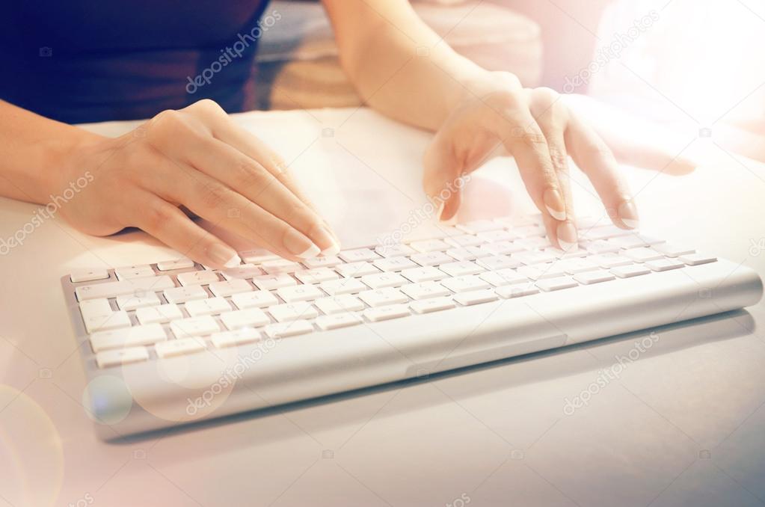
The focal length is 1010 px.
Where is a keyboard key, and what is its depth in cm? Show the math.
Location: (123, 288)
Opposite edges: (75, 294), (173, 281)
Size in the image = sqrt((173 - 75)^2 + (294 - 281)^2) = 99 px
True size ≈ 4.1 cm
Distance = focal length * true size / size in the image = 1010 * 4.1 / 99 = 41.8 cm
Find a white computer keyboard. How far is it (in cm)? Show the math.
Location: (351, 286)
Opposite edges: (84, 318), (713, 259)
Size in the image = sqrt((713 - 84)^2 + (318 - 259)^2) = 632 px
True size ≈ 26.5 cm
Distance = focal length * true size / size in the image = 1010 * 26.5 / 632 = 42.3 cm
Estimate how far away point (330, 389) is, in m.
0.380
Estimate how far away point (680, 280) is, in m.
0.441
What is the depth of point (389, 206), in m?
0.556
